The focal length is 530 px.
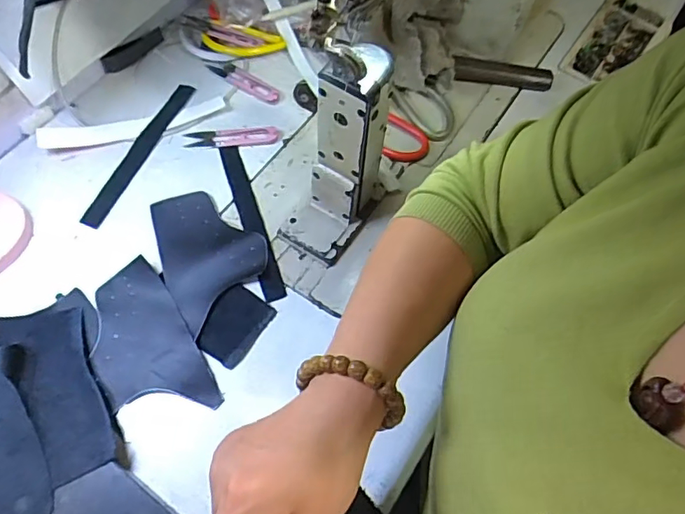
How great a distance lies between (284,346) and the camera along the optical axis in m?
0.490

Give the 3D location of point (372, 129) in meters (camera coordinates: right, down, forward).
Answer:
(0.025, -0.107, 0.443)

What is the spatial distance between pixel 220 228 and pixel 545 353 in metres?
0.361

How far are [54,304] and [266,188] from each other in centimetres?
23.4

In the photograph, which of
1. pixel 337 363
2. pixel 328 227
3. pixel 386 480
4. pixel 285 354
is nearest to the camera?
pixel 337 363

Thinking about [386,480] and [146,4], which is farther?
[146,4]

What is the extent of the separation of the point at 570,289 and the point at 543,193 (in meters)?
0.077

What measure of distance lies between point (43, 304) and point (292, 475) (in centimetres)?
37.7

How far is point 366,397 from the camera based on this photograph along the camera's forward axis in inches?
10.87

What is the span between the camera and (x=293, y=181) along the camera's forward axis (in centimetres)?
57.4

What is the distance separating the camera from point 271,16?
2.096ft

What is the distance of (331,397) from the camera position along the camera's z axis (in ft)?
0.909

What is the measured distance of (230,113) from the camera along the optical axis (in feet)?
2.012

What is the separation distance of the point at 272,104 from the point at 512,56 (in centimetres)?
30.2

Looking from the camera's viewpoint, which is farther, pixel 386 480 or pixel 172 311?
pixel 172 311

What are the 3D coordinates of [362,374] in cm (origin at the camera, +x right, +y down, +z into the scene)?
(1.1, 6.2, 28.0)

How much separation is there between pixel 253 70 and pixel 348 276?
0.297 m

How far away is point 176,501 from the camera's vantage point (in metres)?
0.428

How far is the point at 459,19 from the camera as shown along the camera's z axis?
62.5 cm

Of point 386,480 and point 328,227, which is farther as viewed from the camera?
point 328,227

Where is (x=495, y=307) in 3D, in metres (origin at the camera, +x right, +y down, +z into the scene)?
(0.088, 0.029, 0.303)

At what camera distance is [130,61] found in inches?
25.53

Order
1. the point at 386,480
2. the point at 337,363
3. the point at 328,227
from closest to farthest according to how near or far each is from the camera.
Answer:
the point at 337,363 → the point at 386,480 → the point at 328,227
